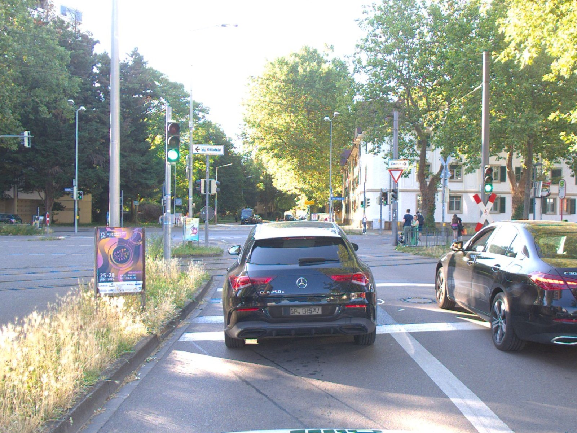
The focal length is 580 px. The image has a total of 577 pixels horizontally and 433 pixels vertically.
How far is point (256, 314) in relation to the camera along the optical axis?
5.90 m

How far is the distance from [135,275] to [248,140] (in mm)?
59975

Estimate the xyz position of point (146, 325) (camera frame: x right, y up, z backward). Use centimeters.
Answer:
(-173, -126, -714)

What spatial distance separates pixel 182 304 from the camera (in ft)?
30.2

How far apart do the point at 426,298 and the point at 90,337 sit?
6.50m

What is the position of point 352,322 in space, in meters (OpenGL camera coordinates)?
(0.65, -1.02, -5.90)

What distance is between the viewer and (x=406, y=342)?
23.0ft

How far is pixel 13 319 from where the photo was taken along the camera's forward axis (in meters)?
8.85

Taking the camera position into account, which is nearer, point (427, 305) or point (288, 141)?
point (427, 305)

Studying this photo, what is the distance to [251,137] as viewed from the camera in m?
67.0

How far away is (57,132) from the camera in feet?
174

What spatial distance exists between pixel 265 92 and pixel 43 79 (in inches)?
1178

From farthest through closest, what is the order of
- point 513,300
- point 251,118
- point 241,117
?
point 241,117 > point 251,118 > point 513,300

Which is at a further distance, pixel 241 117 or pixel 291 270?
pixel 241 117

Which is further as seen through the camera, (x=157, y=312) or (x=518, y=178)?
(x=518, y=178)

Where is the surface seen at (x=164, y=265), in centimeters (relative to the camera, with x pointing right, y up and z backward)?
(-260, -99, -1237)

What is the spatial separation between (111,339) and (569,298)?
14.9 feet

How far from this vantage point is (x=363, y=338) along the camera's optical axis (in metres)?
6.37

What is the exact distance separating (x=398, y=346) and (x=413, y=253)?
17.8 metres

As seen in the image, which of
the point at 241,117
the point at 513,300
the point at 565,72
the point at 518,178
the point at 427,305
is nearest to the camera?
the point at 513,300

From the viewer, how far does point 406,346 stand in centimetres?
674

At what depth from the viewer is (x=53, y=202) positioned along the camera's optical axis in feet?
190

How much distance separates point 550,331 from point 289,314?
8.43ft
